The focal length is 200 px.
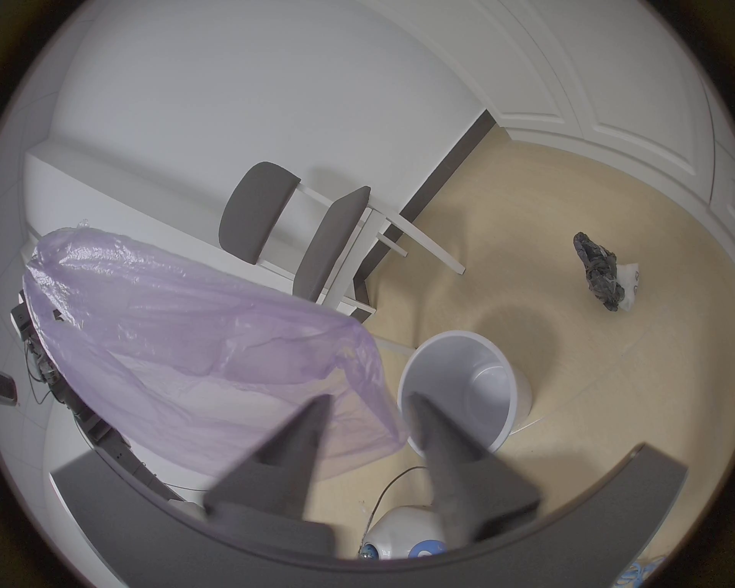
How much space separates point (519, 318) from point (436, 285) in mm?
339

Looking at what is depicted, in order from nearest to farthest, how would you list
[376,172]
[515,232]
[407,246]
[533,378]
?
[533,378] → [515,232] → [376,172] → [407,246]

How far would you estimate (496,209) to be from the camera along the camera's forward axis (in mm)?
596

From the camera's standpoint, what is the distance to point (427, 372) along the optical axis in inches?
15.81

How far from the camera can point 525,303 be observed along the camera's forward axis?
43.1cm

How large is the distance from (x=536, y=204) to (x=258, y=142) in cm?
109.6

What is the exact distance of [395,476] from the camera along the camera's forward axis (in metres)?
0.509

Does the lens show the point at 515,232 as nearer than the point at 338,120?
Yes

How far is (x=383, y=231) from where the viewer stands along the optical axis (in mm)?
1039

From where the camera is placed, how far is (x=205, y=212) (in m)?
0.758

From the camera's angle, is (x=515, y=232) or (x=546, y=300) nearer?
(x=546, y=300)

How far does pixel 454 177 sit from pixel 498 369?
892mm

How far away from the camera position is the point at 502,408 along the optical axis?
1.230 ft

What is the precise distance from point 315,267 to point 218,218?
72.8cm

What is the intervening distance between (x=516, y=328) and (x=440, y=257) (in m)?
0.305

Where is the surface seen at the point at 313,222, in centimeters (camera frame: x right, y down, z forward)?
(-27.4, -36.7, 95.9)

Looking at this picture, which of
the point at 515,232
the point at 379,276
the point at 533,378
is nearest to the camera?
the point at 533,378

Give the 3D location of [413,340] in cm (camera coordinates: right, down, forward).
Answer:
(17.1, 17.1, 71.6)

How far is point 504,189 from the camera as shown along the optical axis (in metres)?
0.585

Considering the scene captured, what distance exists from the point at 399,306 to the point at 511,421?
2.223 feet

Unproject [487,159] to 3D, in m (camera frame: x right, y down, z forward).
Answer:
(0.540, -0.606, 0.693)

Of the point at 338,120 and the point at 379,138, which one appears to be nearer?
the point at 338,120

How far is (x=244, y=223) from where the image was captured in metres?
0.653
